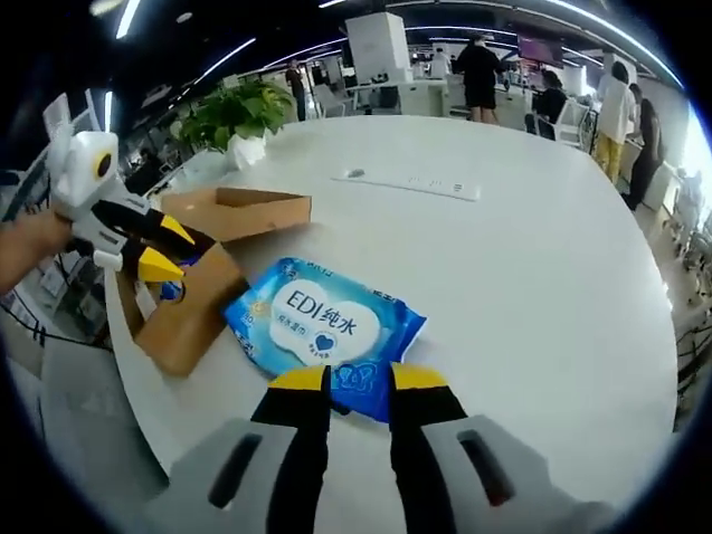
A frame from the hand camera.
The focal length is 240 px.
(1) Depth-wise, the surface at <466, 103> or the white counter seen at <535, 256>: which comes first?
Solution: white counter seen at <535, 256>
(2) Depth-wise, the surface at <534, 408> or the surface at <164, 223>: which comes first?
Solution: surface at <534, 408>
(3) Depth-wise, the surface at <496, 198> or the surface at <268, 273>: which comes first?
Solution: surface at <268, 273>
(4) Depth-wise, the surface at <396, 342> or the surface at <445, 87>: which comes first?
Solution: surface at <396, 342>
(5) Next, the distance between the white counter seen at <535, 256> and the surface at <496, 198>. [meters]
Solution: 0.140
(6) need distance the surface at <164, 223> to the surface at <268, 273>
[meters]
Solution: 0.131
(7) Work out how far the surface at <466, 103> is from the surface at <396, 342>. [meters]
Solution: 2.816
